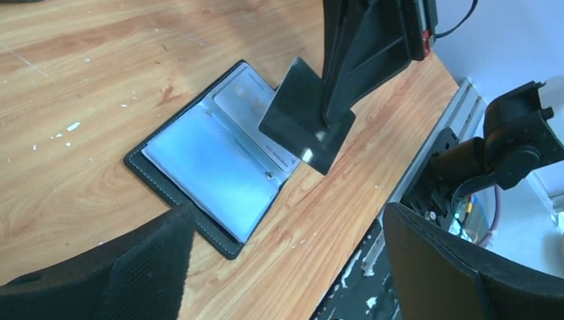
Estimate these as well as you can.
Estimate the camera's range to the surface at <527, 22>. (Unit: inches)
24.5
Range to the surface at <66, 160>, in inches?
9.2
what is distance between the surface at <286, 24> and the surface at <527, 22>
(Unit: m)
0.458
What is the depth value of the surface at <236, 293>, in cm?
26.4
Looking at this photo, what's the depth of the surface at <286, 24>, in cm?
42.8
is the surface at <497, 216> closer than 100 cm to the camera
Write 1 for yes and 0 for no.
1
